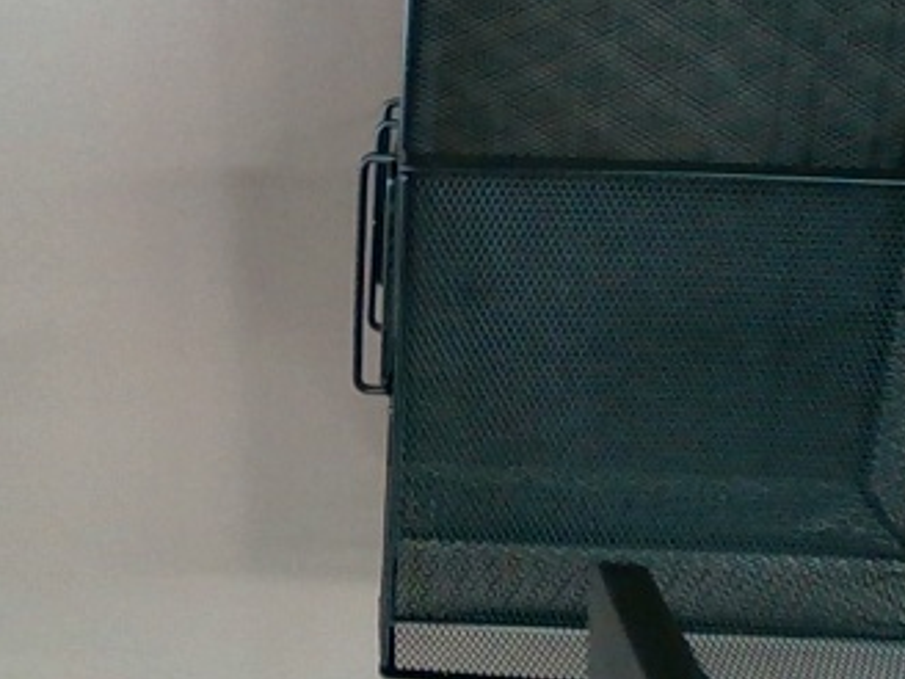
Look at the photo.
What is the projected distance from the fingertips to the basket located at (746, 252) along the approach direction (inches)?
13.6 inches

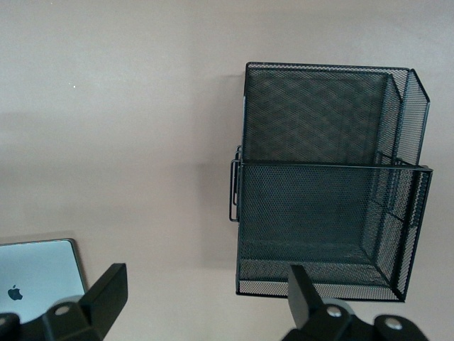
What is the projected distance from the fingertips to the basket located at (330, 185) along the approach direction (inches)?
13.5 inches

